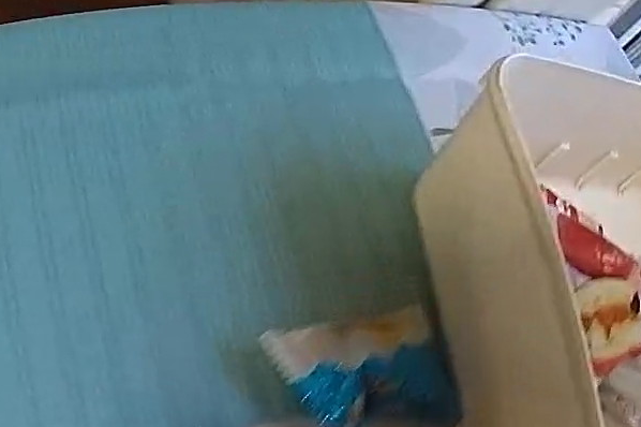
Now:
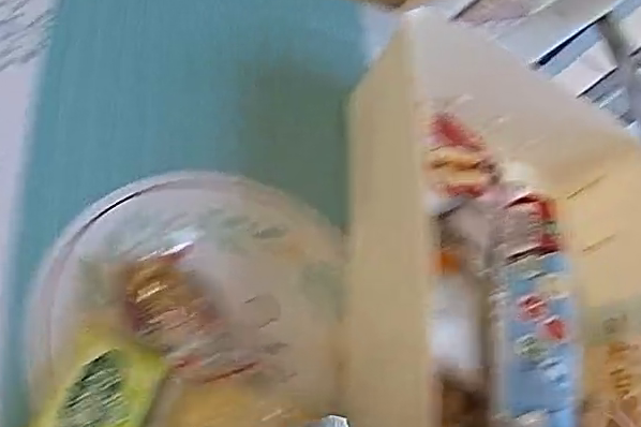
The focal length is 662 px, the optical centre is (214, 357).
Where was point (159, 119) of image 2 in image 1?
[151, 362]
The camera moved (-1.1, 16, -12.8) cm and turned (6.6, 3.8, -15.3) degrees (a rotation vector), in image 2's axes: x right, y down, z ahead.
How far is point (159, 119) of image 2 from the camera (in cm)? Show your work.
Same point in image 1: (151, 362)
Lens distortion: too large to triangulate
Depth ≈ 37.0 cm
